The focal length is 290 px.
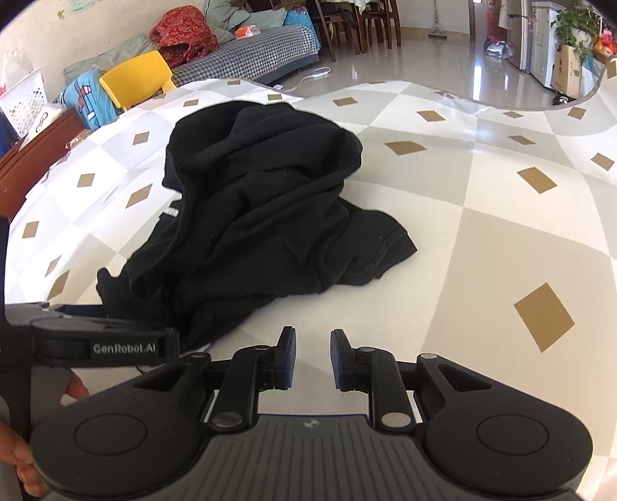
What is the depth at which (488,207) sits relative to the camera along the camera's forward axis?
237 mm

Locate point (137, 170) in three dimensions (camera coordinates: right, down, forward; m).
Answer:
(-0.377, -0.213, 0.521)

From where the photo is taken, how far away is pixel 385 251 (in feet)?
0.679

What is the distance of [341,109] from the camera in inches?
18.85

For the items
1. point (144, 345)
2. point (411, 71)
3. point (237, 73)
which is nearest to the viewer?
point (144, 345)

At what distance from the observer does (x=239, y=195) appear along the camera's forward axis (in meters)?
0.184

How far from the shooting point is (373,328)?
188mm

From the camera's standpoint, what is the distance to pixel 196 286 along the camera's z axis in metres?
0.185

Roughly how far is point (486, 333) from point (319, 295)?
0.124m

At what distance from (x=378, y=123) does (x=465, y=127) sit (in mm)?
161

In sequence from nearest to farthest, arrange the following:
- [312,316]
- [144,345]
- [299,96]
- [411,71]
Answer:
[144,345] → [312,316] → [299,96] → [411,71]

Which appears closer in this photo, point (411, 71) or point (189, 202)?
point (189, 202)

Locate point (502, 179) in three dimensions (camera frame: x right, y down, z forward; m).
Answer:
(0.216, -0.100, 0.259)

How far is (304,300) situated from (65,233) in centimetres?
57.8

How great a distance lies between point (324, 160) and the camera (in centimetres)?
20.7

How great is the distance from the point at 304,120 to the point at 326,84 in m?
1.575

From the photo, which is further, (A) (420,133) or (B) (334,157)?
(A) (420,133)

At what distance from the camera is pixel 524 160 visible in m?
0.279

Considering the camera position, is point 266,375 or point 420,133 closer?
point 266,375

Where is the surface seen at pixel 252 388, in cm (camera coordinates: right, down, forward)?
(-1.5, 3.2, 6.9)

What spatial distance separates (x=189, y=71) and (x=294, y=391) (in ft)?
4.333

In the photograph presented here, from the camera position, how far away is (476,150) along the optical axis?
306mm

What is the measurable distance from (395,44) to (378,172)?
3167mm
